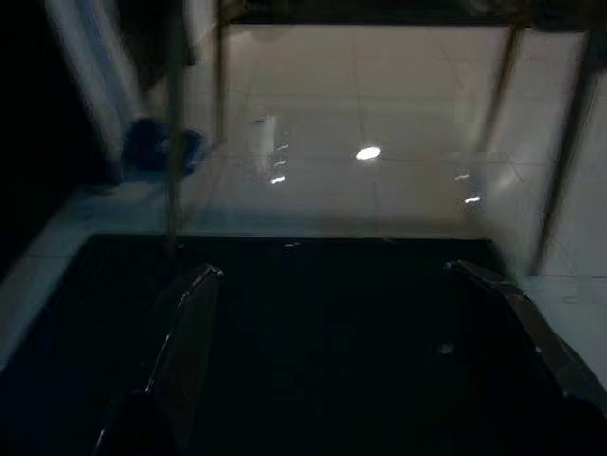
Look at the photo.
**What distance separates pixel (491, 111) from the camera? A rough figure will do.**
1.41m.

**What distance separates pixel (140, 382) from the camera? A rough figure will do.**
0.07m.

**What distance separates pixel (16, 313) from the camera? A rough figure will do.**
1.02m.

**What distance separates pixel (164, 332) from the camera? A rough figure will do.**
0.08m.

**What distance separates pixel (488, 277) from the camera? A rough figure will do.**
0.09m.

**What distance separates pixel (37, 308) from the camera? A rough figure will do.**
1.03m.

